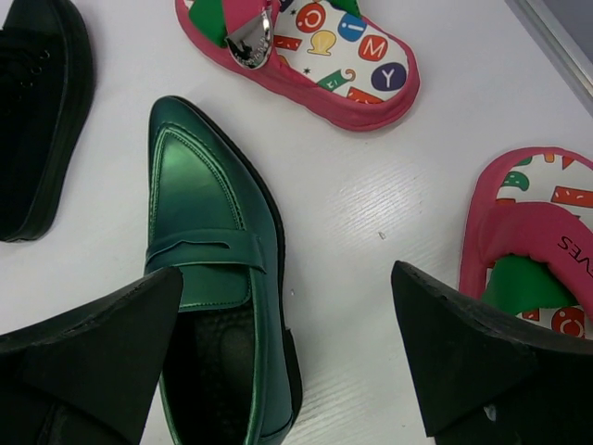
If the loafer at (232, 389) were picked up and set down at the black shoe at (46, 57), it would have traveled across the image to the left.
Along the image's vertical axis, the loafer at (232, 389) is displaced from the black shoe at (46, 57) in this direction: down.
